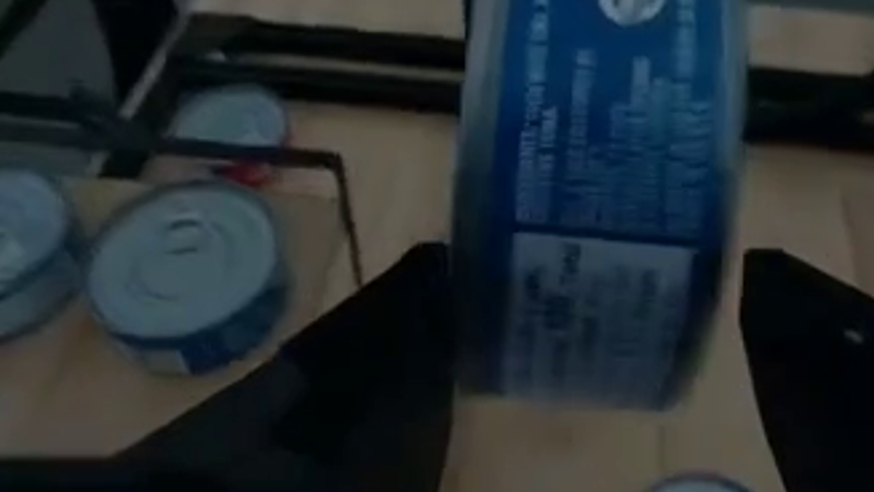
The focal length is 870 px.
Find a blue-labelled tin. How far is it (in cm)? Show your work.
Pixel: (610, 52)
Edges: (460, 129), (739, 153)
Apparent size = √((739 − 460)² + (153 − 129)²) = 280 px
Actual size ≈ 3.4 cm
Distance = focal length × actual size / apparent size = 870 × 3.4 / 280 = 10.6 cm
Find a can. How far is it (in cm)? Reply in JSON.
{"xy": [188, 282], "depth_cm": 36.8}
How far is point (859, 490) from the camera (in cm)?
7.8
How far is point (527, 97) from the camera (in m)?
0.103
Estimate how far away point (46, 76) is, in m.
2.177
